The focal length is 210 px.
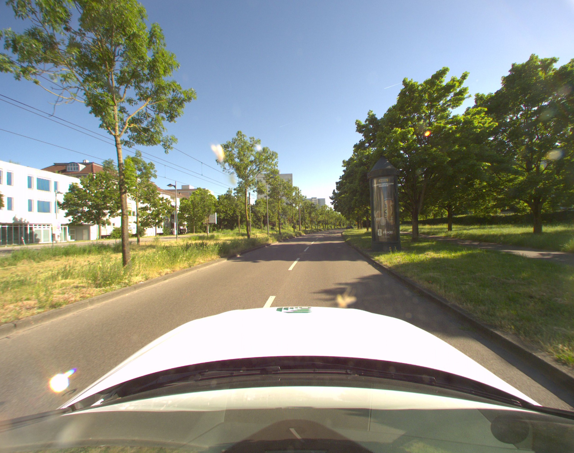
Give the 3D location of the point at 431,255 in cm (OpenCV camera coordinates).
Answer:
(517, 111, 788)

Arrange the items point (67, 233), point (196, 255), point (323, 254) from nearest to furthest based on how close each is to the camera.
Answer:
point (196, 255) → point (323, 254) → point (67, 233)

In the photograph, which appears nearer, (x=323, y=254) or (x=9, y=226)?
(x=323, y=254)

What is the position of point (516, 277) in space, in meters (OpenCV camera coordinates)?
(4.94, 1.12, 4.71)

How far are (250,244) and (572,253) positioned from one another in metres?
14.9

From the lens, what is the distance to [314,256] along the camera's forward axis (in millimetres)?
10940

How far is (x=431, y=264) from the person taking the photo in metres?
6.68

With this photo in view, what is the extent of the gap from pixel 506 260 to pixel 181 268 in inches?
407

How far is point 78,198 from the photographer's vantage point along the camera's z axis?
93.4ft

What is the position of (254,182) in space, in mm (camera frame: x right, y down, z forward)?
(-3111, -3607, 18282)

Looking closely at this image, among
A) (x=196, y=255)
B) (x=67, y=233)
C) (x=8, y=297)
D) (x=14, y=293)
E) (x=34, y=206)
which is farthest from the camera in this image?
(x=67, y=233)

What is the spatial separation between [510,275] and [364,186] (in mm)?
11304

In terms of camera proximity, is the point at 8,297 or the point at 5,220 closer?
the point at 8,297

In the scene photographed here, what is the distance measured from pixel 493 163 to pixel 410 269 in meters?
10.9

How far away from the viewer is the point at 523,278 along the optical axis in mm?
4583

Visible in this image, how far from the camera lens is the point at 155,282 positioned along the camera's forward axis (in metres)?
5.83

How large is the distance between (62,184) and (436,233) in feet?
181

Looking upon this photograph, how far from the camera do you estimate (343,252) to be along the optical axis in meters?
12.7

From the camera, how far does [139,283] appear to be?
550 centimetres

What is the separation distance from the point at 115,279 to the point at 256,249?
9556 mm

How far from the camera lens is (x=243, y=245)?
13.2 metres

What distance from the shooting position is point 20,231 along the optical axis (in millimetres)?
29935

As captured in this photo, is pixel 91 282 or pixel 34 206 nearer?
pixel 91 282
